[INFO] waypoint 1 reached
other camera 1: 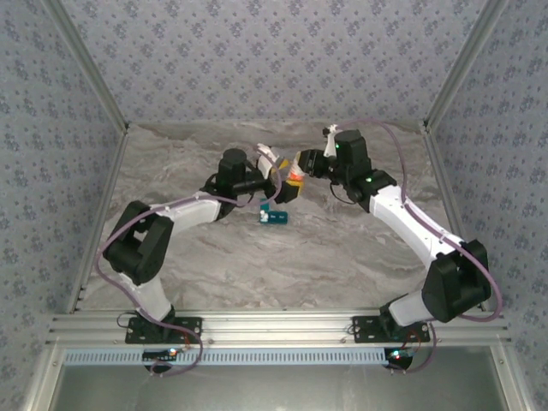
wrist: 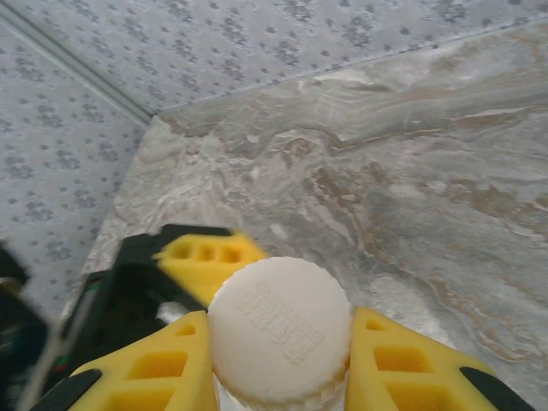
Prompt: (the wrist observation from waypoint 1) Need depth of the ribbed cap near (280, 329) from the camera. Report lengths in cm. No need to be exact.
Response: roughly 8cm

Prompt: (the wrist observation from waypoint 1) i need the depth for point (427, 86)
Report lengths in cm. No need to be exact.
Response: roughly 39cm

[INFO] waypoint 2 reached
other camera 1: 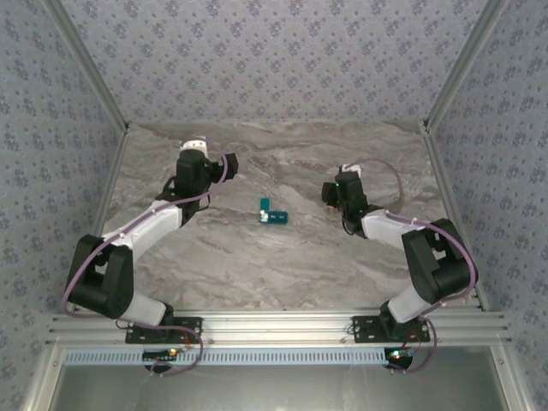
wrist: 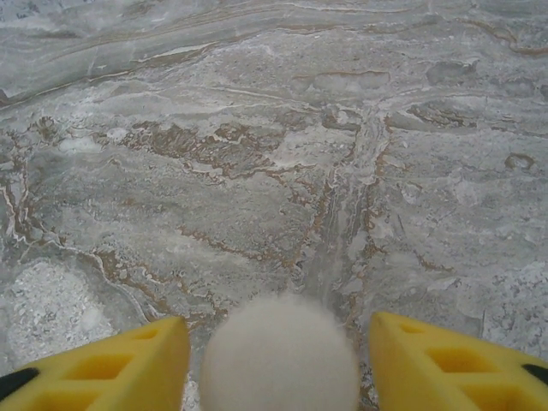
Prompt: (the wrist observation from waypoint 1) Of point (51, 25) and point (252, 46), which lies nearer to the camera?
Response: point (252, 46)

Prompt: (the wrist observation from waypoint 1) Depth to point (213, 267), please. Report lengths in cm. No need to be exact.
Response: roughly 16cm

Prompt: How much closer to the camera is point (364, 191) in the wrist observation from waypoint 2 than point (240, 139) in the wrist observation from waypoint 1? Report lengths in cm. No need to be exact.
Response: 35cm

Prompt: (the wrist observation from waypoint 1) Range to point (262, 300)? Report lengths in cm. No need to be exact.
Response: roughly 9cm

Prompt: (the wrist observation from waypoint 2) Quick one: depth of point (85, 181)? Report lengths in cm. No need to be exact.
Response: roughly 24cm

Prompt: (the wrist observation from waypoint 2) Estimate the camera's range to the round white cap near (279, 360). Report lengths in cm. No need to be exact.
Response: roughly 8cm

